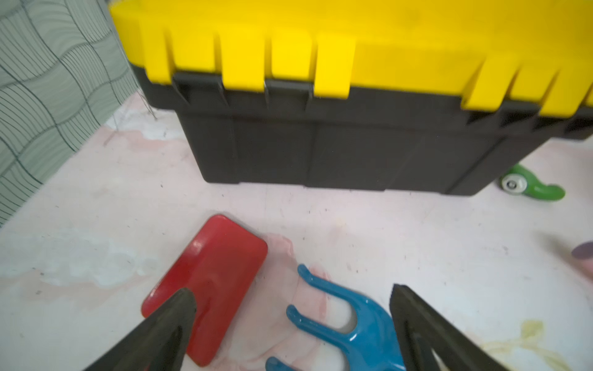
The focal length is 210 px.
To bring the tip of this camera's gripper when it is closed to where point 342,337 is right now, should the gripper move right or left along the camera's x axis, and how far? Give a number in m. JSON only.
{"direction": "right", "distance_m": 0.038}

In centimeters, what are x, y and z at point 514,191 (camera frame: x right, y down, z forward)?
(28.1, 1.3, 26.2)

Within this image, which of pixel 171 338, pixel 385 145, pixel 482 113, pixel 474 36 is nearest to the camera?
pixel 171 338

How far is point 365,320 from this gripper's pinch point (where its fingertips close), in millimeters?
103

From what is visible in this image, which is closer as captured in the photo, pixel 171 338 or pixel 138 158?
pixel 171 338

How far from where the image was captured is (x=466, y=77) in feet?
0.43

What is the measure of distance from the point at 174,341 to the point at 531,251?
331 mm

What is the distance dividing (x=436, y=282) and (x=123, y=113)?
0.43 metres

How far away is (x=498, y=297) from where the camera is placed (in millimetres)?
189

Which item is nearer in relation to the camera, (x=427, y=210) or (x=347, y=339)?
(x=347, y=339)

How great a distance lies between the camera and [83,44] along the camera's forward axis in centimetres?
31.1

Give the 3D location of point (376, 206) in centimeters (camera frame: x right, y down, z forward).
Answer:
(9.7, 2.7, 23.9)

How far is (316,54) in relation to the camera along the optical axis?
120 mm

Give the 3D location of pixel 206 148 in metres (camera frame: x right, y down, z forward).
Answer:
(-0.079, -0.027, 0.190)

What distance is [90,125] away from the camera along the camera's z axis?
329mm

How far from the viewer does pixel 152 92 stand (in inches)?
5.16

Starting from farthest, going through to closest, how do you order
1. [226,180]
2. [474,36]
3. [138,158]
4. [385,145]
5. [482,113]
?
[138,158] → [226,180] → [385,145] → [482,113] → [474,36]

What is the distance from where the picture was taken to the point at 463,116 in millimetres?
152

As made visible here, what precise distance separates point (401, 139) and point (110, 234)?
279 mm

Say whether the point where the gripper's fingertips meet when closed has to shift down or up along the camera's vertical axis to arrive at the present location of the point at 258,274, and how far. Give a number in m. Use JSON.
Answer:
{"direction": "down", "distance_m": 0.027}

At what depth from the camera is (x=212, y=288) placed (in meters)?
0.17

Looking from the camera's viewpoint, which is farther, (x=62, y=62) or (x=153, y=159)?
(x=62, y=62)

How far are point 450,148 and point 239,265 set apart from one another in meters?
0.21

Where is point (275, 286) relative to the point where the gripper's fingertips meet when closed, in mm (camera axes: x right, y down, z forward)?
(-15, 35, 85)

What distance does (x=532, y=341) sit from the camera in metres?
0.17

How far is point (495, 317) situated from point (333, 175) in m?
0.18

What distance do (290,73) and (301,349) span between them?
180 millimetres
